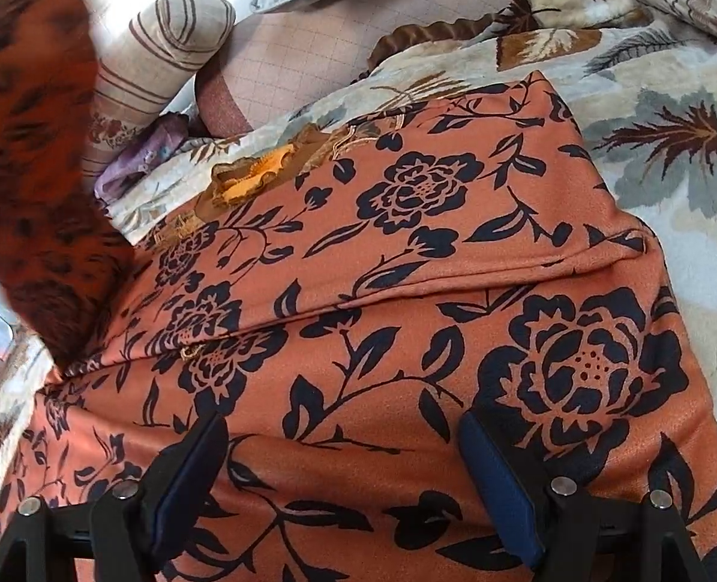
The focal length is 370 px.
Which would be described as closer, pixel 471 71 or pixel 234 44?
pixel 471 71

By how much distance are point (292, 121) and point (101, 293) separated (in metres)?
0.307

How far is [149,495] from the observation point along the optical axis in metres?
0.065

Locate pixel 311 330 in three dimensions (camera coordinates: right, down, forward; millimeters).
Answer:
(-22, 18, 171)

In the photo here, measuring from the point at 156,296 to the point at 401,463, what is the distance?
242mm

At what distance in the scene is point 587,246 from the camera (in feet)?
0.406

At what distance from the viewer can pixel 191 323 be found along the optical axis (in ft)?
0.695

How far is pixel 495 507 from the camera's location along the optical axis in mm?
76

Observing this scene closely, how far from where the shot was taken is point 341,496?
3.92 inches

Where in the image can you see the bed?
(693,142)

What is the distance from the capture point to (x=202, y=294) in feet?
0.753

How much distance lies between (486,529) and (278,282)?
0.520ft

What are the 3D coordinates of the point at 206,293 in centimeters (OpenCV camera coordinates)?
(-10.0, 0.1, 22.8)

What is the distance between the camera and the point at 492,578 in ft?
0.224

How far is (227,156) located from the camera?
0.492 metres

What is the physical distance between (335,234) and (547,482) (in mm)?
167

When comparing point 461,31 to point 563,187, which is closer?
point 563,187

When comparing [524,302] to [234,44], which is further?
[234,44]
